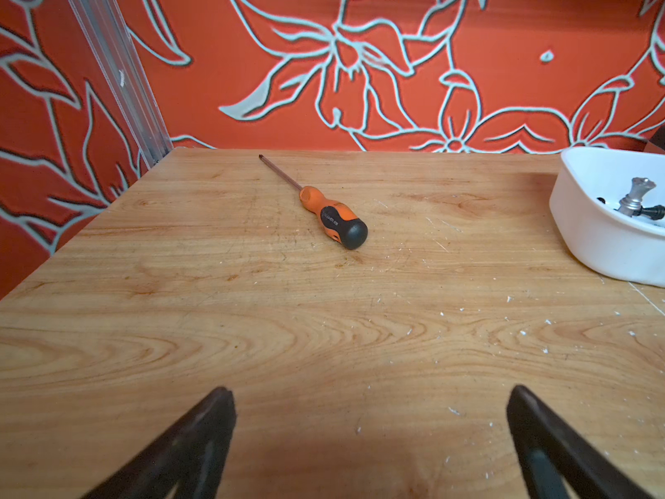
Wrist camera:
- lateral move to align with the white storage box at pixel <629, 248>: right: 22.2 cm
- forward gap from the fingertips along the gripper's pointing direction to the white storage box at pixel <629, 248>: 14.8 cm
